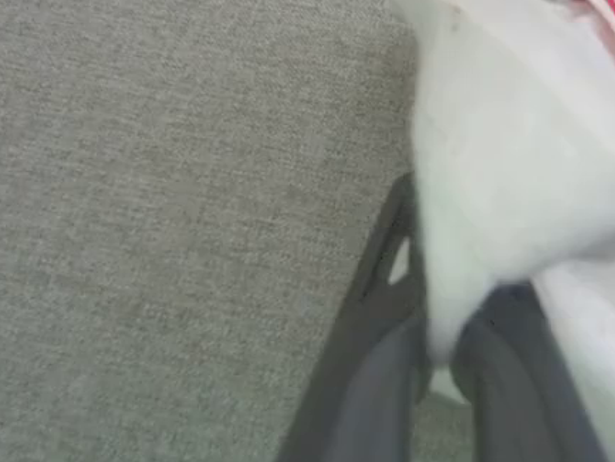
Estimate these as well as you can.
Comparing the spot at (536, 378) with the spot at (297, 353), the object at greater depth is the spot at (297, 353).
In this image, the depth of the spot at (301, 354) is roughly 136 mm.
The spot at (304, 286) is at a depth of 142 mm.
The 3D distance between the spot at (249, 324) and the spot at (24, 260) comes to 46 mm.
The spot at (24, 260) has a depth from the camera of 146 mm.
